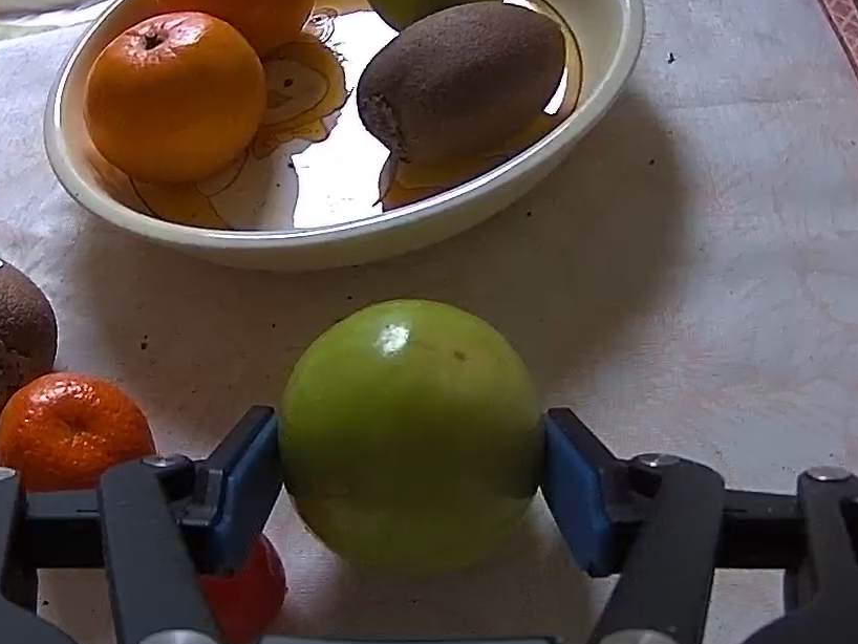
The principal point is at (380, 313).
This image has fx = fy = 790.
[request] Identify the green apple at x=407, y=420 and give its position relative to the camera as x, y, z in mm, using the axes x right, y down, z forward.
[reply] 1, 28, 117
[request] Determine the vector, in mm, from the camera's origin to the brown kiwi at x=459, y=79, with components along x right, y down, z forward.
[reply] 15, -43, 208
